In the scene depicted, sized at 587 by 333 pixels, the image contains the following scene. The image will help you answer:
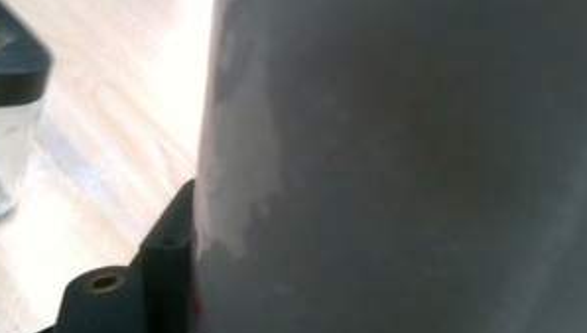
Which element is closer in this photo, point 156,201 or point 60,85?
point 156,201

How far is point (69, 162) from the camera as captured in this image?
0.241 metres

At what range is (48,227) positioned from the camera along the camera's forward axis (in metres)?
0.205

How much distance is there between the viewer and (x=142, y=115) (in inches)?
12.15

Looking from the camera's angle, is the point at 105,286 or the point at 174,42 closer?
the point at 105,286

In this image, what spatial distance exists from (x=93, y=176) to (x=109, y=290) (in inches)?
7.68

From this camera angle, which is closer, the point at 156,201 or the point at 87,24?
the point at 156,201

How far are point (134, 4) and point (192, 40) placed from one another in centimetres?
6.5

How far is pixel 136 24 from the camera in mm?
407

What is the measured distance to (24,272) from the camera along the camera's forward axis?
18.4cm

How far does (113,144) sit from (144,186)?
37mm

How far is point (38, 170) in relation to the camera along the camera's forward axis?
0.742 ft

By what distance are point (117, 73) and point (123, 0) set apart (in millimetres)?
140

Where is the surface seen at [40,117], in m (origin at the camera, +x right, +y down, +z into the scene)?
(-0.151, -0.029, 0.256)

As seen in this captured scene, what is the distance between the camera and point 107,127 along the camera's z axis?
0.917 feet

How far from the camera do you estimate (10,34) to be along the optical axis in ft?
0.521

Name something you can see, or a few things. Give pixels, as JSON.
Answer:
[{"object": "pouch", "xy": [450, 172]}]

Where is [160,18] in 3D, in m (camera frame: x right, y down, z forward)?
(-0.136, -0.151, 0.440)
